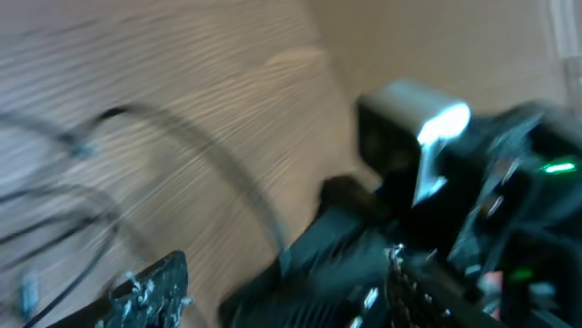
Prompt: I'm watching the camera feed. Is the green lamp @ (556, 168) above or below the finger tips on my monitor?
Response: Above

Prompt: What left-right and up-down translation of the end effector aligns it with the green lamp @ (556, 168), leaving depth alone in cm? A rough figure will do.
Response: 14 cm right, 0 cm up

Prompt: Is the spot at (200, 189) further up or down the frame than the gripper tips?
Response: Up

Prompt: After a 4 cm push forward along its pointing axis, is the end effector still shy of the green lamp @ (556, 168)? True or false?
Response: True

